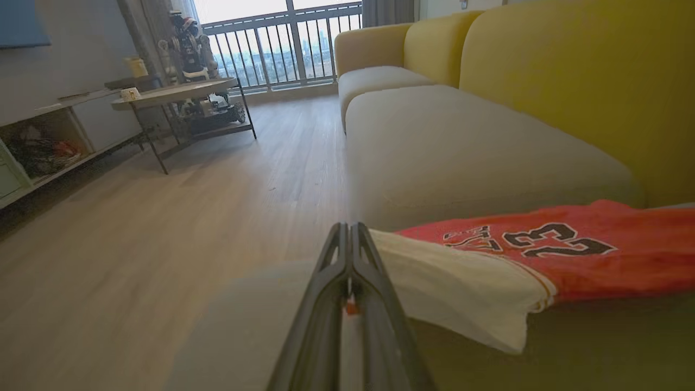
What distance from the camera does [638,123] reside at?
20.76 inches

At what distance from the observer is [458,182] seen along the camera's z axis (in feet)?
1.772

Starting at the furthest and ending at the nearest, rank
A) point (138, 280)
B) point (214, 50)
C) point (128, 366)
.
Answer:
point (214, 50) > point (138, 280) > point (128, 366)

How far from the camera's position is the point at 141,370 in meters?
0.631

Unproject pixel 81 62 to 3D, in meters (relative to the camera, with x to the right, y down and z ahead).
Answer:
(-2.110, -1.000, 2.016)

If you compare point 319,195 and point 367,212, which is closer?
point 367,212

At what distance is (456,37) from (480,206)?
3.917 ft

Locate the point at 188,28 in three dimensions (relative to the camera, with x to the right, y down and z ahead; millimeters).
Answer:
(-1305, -1318, 2161)

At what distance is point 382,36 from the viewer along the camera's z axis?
2.264 meters

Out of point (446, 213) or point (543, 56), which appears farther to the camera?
point (543, 56)

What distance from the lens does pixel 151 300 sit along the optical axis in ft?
2.706

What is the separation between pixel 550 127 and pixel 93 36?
10.624 ft

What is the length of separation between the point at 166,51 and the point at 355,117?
203.4cm

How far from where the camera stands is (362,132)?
0.901 meters

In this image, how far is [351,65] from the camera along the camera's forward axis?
2.431m

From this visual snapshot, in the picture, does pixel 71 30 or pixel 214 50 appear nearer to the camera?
pixel 71 30

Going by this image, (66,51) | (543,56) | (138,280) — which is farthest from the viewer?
(66,51)

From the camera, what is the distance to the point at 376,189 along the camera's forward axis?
0.577m

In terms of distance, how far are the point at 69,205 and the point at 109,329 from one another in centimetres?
123.3

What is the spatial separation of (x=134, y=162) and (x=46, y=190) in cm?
57.7

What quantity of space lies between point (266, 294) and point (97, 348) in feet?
2.498

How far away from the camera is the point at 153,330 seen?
2.391 feet

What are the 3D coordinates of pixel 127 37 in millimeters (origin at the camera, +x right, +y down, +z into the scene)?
(-2118, -1455, 2492)
